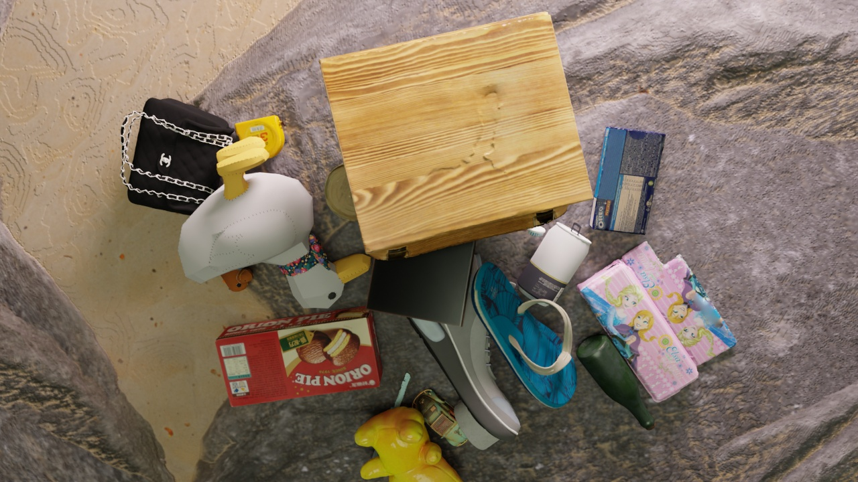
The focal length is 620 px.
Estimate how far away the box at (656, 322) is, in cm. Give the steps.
Opposite edges: (615, 260), (694, 380)
Actual size parallel to the image plane ≈ 22.0 cm
Apparent size = √((694 - 615)² + (380 - 260)²) = 144 px
Depth = focal length × actual size / apparent size = 620 × 22.0 / 144 = 94.7 cm
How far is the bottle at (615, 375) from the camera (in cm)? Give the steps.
Opposite edges: (586, 338), (653, 427)
Actual size parallel to the image plane ≈ 17.4 cm
Apparent size = √((653 - 586)² + (427 - 338)²) = 111 px
Depth = focal length × actual size / apparent size = 620 × 17.4 / 111 = 97.2 cm
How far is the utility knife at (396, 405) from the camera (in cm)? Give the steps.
Opposite edges: (409, 373), (374, 457)
Actual size parallel to the image plane ≈ 14.8 cm
Apparent size = √((409 - 374)² + (457 - 373)²) = 91 px
Depth = focal length × actual size / apparent size = 620 × 14.8 / 91 = 100.8 cm
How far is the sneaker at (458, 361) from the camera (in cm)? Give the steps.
Opposite edges: (423, 320), (483, 449)
Actual size parallel to the image plane ≈ 20.5 cm
Apparent size = √((483 - 423)² + (449 - 320)²) = 142 px
Depth = focal length × actual size / apparent size = 620 × 20.5 / 142 = 89.5 cm
